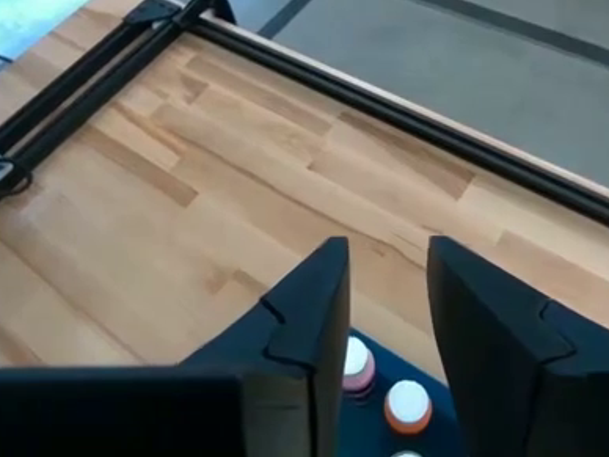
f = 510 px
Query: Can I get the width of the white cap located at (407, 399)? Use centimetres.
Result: 2.9 centimetres
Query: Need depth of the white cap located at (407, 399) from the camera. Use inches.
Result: 13.6 inches
